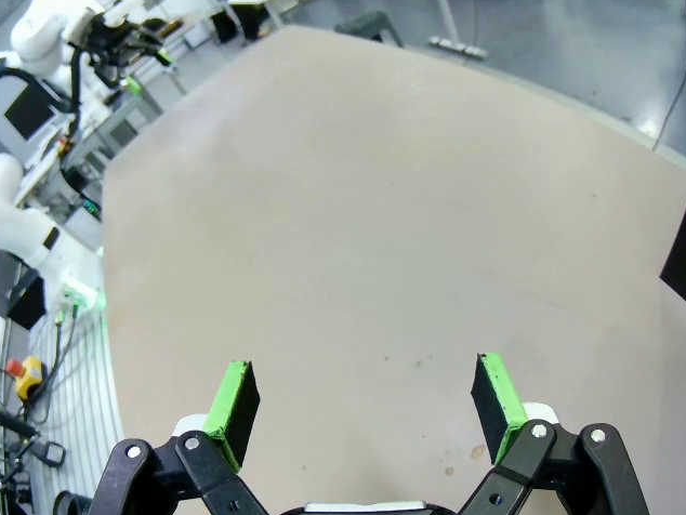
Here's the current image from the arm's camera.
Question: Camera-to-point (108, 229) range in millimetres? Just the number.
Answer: 635

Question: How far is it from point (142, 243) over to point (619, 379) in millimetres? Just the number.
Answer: 603

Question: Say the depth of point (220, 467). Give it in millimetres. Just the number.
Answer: 78

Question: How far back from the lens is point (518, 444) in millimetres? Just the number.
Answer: 80

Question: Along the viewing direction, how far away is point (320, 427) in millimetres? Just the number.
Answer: 279

